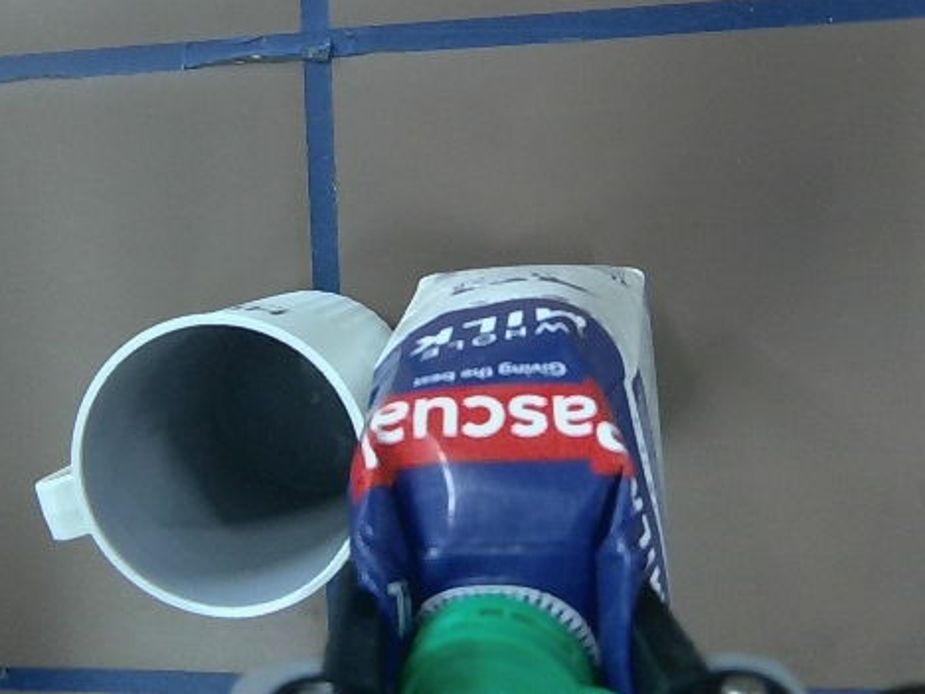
Is 7 cm more than the distance from the fingertips to the green cap? Answer yes or no. Answer: Yes
Are my fingertips within 40 cm of the cup? Answer yes or no. Answer: Yes
